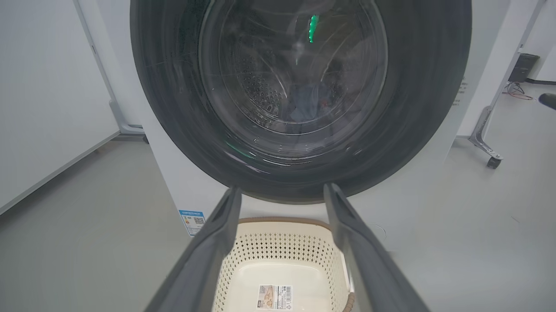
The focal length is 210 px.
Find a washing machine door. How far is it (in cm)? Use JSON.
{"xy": [173, 108], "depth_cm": 39.2}
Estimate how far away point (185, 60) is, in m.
0.369
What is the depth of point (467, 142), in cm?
115.4
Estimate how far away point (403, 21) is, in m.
0.278
